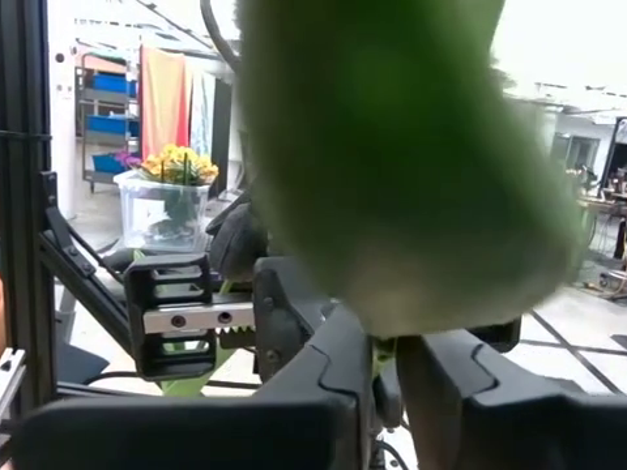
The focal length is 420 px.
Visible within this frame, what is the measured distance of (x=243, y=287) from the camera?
217mm

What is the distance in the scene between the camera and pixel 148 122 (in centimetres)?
357.8

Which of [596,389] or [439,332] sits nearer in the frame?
[439,332]

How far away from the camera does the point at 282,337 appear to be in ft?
0.635

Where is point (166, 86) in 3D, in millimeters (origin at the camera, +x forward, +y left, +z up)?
(3619, 1225, 1243)

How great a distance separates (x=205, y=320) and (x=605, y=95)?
17.218ft

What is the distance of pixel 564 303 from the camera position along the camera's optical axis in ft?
12.017

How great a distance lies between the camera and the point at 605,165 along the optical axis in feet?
14.039

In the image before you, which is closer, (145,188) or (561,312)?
(145,188)

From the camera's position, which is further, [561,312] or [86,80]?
[86,80]

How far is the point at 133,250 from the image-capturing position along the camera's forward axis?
2.853 feet

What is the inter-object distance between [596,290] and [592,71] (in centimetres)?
227.0

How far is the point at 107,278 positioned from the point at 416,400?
1.492 ft

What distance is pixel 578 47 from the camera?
4.111 m

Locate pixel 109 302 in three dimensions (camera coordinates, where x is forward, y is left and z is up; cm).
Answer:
(44.1, 20.7, -6.9)

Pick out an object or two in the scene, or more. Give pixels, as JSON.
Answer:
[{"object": "large blurred leaf", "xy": [401, 157]}]

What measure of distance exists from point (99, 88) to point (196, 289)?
5056 mm

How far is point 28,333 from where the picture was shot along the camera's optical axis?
450 millimetres
